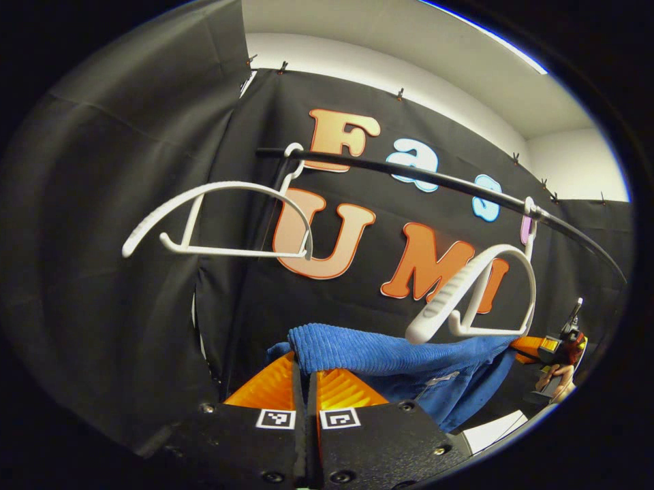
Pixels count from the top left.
I need to know which is nearer the camera, point (241, 233) or the dark rail at (449, 182). Tell me briefly.

The dark rail at (449, 182) is the nearer one.

Depth reading at point (201, 103) in millimetres? Tell me briefly.

Somewhere near 444 mm.

How far is point (303, 261) from where the picture was taken in millimetres? Tell me briefly.

684 mm or so.

distance camera point (284, 175)
I need it in millimetres. Tell me briefly.

Roughly 290 mm.

Give me the range from the camera to point (319, 120). I need it in millimetres. Tell me briefly.

About 679 mm from the camera.

Say the depth of point (299, 387). I need it in millimetres. Tell me briefly.

I'd say 89 mm.

